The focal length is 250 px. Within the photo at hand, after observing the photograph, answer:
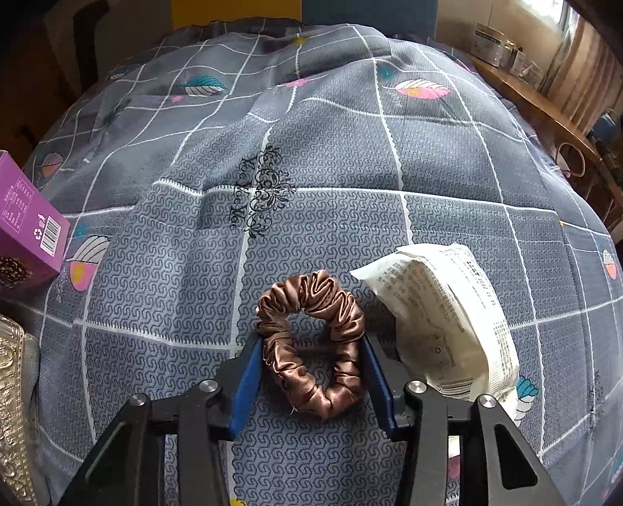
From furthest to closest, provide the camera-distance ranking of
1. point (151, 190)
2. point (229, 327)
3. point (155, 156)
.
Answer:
point (155, 156) → point (151, 190) → point (229, 327)

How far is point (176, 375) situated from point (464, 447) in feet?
0.46

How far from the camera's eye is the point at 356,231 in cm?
15.3

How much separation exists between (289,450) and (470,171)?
24.5 centimetres

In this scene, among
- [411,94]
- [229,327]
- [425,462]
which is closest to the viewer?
[425,462]

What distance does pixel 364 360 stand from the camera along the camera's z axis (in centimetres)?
9.9

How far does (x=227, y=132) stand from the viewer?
0.20 m

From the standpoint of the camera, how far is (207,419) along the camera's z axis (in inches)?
2.24

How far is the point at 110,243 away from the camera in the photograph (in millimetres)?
126

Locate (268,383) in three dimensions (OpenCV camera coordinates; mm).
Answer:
(-22, 65, 110)

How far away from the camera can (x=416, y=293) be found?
98mm

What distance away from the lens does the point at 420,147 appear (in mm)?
186

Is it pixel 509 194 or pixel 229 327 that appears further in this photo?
pixel 509 194

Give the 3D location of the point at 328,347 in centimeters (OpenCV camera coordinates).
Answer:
(0.9, 4.8, 11.9)

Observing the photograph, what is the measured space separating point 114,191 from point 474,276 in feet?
0.94

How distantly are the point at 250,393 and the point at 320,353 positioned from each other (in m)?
0.04

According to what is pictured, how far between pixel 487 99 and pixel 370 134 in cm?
22.1

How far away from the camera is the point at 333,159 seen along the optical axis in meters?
0.18

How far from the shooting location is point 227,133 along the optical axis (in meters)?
0.20

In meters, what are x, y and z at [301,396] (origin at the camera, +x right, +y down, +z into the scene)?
(-0.004, 0.061, 0.093)

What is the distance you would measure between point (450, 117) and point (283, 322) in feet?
0.85

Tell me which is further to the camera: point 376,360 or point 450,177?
point 450,177

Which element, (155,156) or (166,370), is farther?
(155,156)
